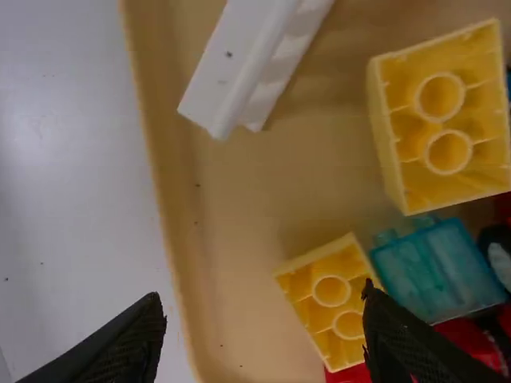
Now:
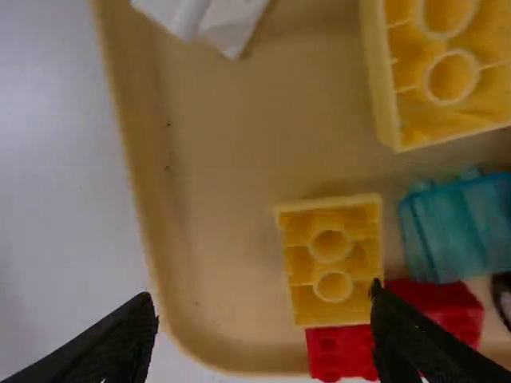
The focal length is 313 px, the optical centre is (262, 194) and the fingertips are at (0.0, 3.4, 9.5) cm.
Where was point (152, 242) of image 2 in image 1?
[184, 295]
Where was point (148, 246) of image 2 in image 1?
[180, 299]
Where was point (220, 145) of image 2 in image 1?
[243, 204]
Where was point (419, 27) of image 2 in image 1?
[418, 113]
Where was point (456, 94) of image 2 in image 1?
[454, 166]
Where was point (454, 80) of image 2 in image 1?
[451, 154]
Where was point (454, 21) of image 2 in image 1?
[448, 107]
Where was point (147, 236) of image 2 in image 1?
[179, 289]
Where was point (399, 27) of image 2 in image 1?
[400, 111]
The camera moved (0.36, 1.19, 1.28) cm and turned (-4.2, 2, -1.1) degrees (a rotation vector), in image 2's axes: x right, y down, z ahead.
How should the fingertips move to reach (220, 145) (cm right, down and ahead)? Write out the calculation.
Match in image 1: (243, 204)
Lens distortion: small
Corrected for the turn = (243, 204) rotated by (4.2, -2, 1.1) degrees = (232, 181)
Disparity in y = 181 - 145 = 36 px
Pixels from centre = 181 - 194 = -13 px
Depth = (focal length × move down - pixels from centre × move ahead) / disparity = (313 × 1.19 - (-13) × 1.28) / 36 = (372.47 - (-16.64)) / 36 = 389.11 / 36 = 10.8 cm
Right of the camera = (x - centre x) × depth / focal length = (220 - 262) × 10.8 / 313 = -1.4 cm
Down from the camera = (y - centre y) × depth / focal length = (145 - 194) × 10.8 / 313 = -1.7 cm
Offset = (right, down, depth) - fingertips = (-1.4, -1.7, 10.8) - (0.0, 3.4, 9.5) = (-1.4, -5.1, 1.3) cm
Would the fingertips close on that exact spot? no
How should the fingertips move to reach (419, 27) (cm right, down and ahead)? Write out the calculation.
Match in image 1: (418, 113)
Lens distortion: small
Corrected for the turn = (418, 113) rotated by (4.2, -2, 1.1) degrees = (409, 93)
Disparity in y = 93 - 27 = 66 px
Pixels from centre = 93 - 194 = -101 px
Depth = (focal length × move down - pixels from centre × move ahead) / disparity = (313 × 1.19 - (-101) × 1.28) / 66 = (372.47 - (-129.28)) / 66 = 501.75 / 66 = 7.6 cm
Right of the camera = (x - centre x) × depth / focal length = (419 - 262) × 7.6 / 313 = 3.8 cm
Down from the camera = (y - centre y) × depth / focal length = (27 - 194) × 7.6 / 313 = -4.1 cm
Offset = (right, down, depth) - fingertips = (3.8, -4.1, 7.6) - (0.0, 3.4, 9.5) = (3.8, -7.5, -1.9) cm
Would the fingertips close on that exact spot? no
